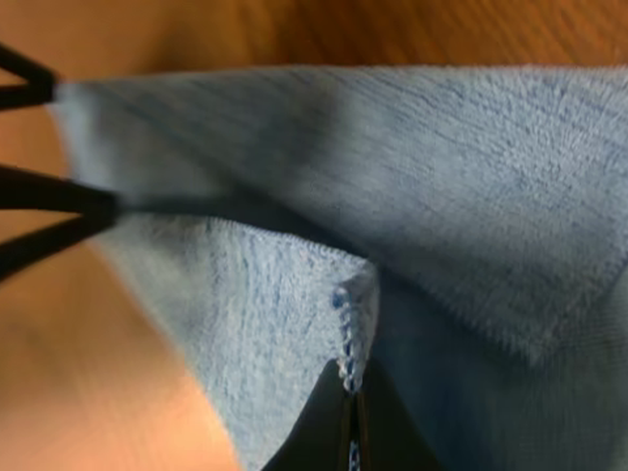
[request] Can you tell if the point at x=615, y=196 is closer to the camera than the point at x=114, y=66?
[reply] yes
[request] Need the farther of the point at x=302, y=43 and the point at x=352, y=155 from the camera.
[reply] point at x=302, y=43
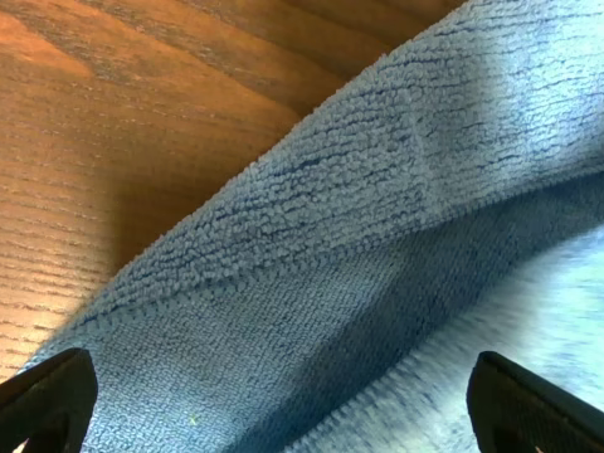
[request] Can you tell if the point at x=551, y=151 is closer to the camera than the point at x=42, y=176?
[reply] no
